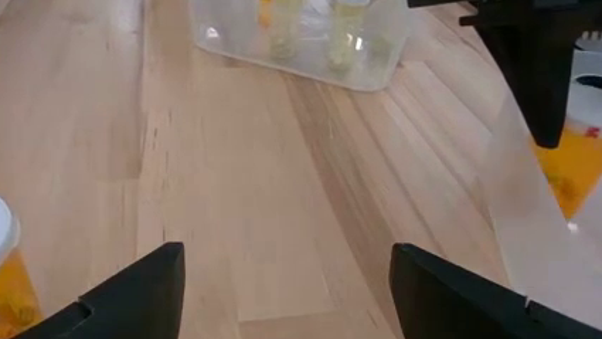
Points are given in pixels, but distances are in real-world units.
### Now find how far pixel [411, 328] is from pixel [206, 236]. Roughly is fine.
Around 7 inches, point to point.

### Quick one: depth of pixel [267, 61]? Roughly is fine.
The camera is 16 inches from pixel [267, 61].

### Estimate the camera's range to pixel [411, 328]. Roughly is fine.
The depth is 4 inches.

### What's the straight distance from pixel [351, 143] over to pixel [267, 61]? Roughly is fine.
~5 inches

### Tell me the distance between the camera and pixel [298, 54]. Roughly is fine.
Looks like 15 inches.

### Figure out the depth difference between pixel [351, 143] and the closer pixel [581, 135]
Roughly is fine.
Pixel [351, 143] is 3 inches farther back.

